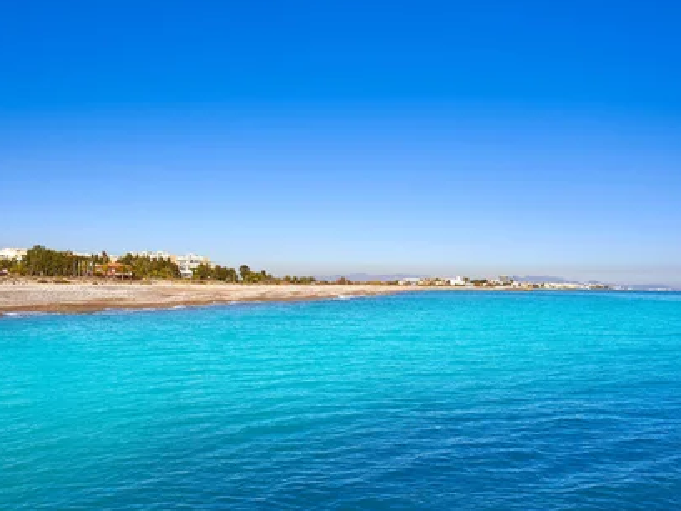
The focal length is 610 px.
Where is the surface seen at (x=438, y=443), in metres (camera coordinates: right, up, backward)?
(2.49, -4.84, -16.00)

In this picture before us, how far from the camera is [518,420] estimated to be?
62.0 ft

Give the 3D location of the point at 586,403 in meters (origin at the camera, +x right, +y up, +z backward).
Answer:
(8.38, -5.10, -21.94)

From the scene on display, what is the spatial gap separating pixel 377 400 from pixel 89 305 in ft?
179

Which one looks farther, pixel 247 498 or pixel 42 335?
pixel 42 335

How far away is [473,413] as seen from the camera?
1962cm

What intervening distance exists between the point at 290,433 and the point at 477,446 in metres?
4.82

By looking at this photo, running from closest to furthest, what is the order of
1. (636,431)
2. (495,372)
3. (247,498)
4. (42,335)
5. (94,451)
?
(247,498) < (94,451) < (636,431) < (495,372) < (42,335)

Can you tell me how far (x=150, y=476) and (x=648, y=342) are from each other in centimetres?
4163

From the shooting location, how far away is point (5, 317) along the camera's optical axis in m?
51.7

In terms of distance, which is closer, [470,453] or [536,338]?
[470,453]

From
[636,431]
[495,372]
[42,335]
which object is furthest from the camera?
[42,335]

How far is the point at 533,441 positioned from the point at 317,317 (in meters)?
50.3

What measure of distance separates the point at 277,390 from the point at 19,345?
20067mm

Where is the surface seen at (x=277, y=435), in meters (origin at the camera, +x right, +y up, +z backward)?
(-1.70, -4.82, -16.22)

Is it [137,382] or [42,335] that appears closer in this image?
[137,382]

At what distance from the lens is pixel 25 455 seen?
13.9m

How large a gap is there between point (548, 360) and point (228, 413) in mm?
20849

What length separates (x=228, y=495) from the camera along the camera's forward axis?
11740 millimetres

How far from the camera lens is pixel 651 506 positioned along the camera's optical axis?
12239mm

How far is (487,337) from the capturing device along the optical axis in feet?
154

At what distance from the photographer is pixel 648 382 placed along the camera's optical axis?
2730 centimetres

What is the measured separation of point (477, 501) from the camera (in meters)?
12.0
